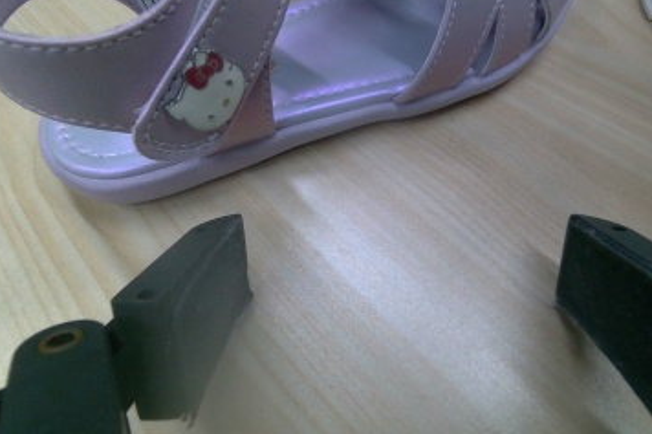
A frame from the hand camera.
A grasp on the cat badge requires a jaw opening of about 1.1 cm.
